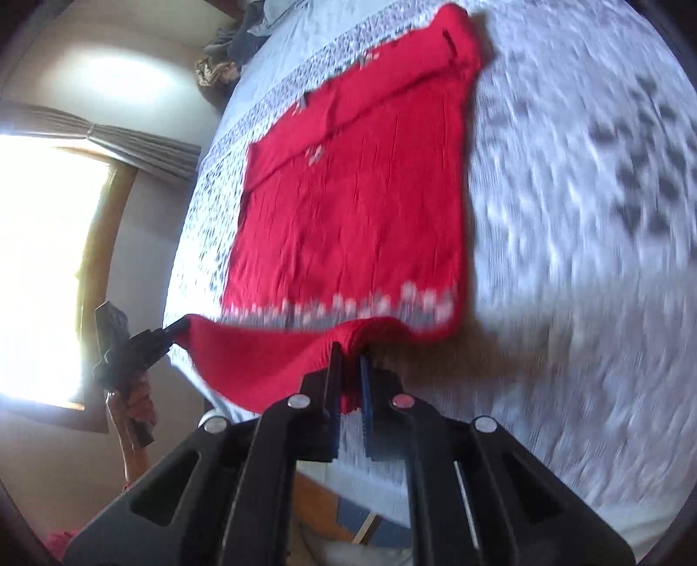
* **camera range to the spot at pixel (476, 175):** 7 inches
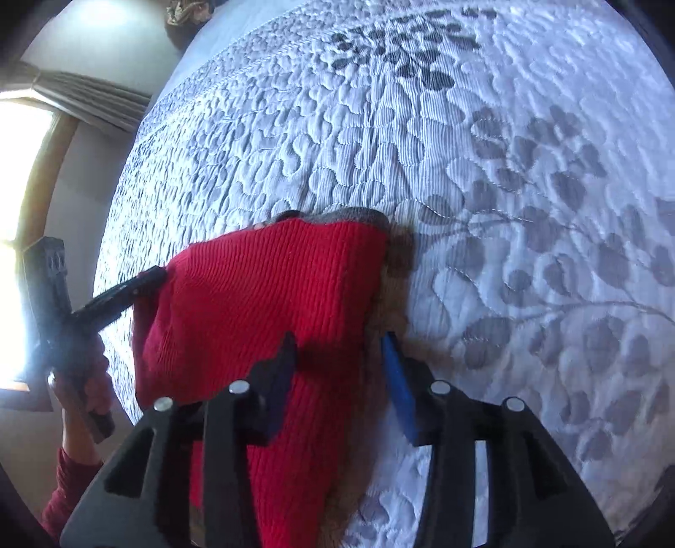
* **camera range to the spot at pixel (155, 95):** 31 inches
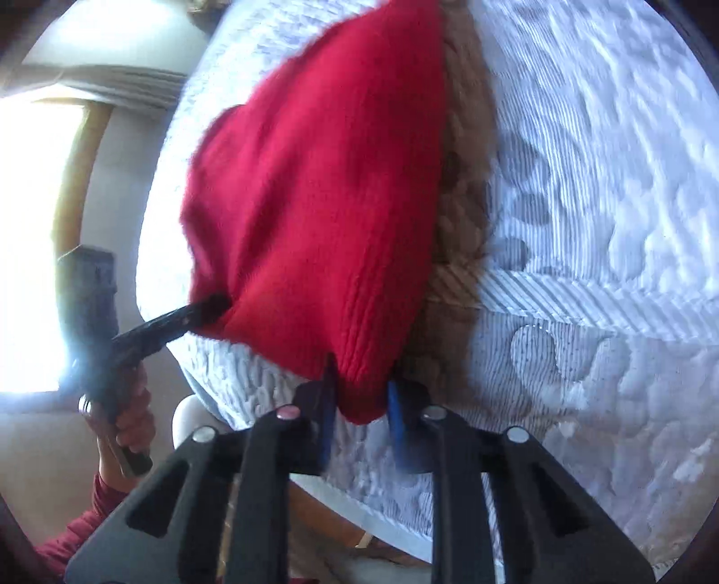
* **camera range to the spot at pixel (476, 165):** 4 inches
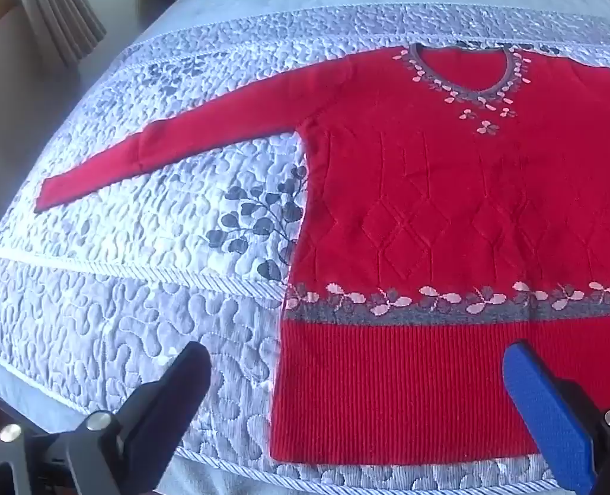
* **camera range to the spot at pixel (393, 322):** 11 inches
